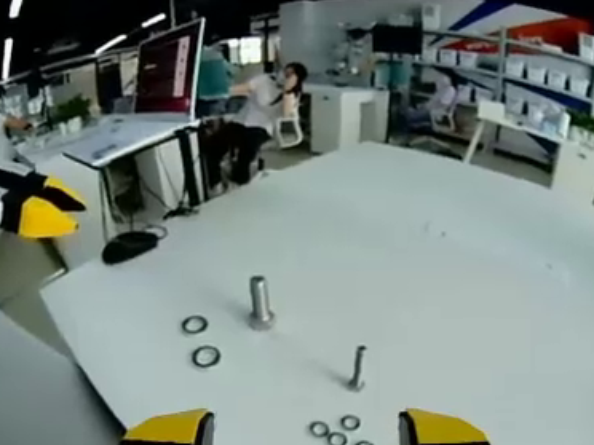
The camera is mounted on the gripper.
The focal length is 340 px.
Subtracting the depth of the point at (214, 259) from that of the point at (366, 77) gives four hundred fourteen centimetres.
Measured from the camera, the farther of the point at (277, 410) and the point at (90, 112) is the point at (90, 112).
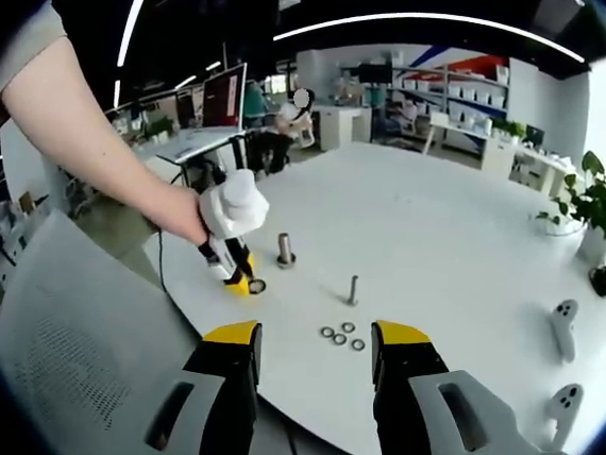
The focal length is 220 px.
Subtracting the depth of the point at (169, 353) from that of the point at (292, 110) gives two hundred thirty-four centimetres.
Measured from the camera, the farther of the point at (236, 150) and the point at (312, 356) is the point at (236, 150).
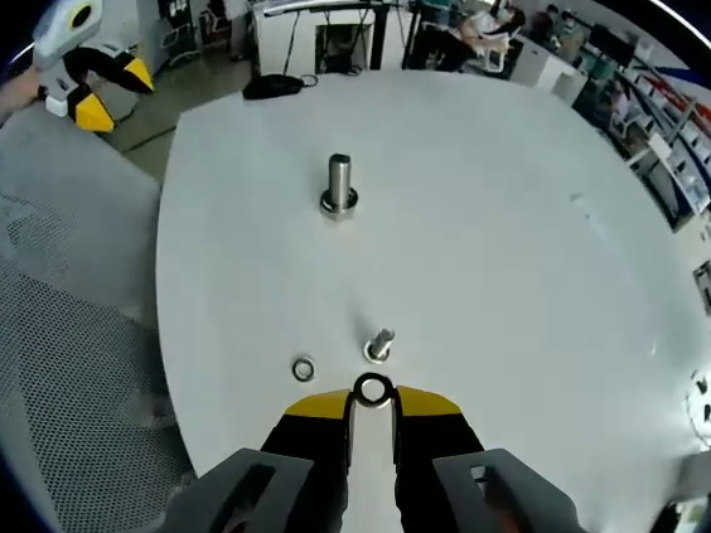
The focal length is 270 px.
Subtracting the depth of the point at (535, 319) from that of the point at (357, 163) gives eight centimetres.
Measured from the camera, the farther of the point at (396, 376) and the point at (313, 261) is the point at (313, 261).
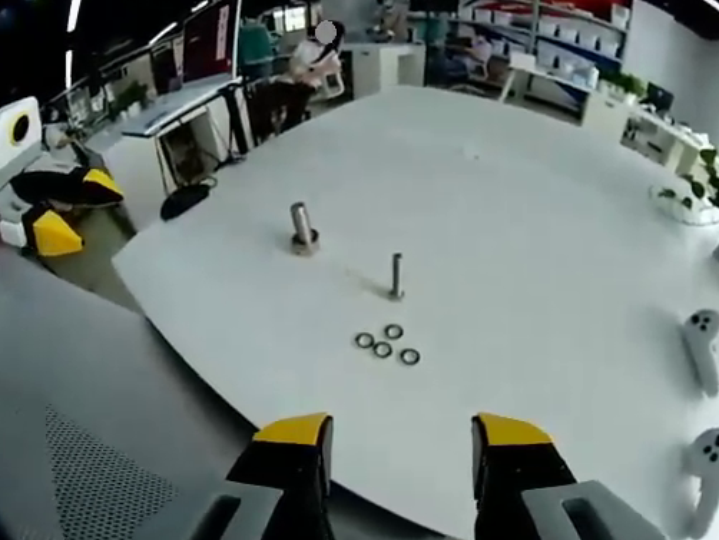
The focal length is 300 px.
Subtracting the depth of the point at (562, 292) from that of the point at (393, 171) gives twenty-two centimetres.
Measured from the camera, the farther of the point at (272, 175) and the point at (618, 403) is the point at (272, 175).
